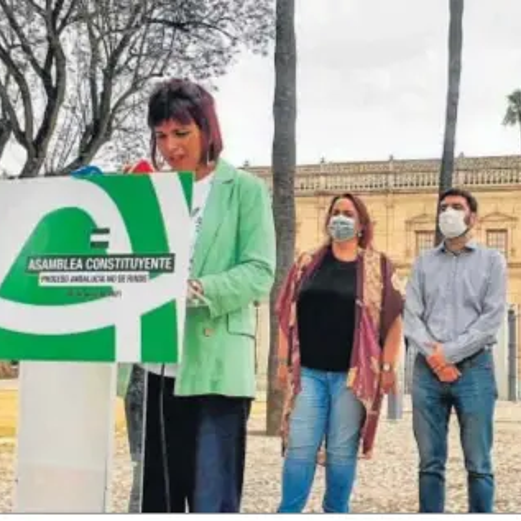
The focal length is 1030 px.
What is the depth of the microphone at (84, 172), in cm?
309.7
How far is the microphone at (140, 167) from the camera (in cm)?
323.2
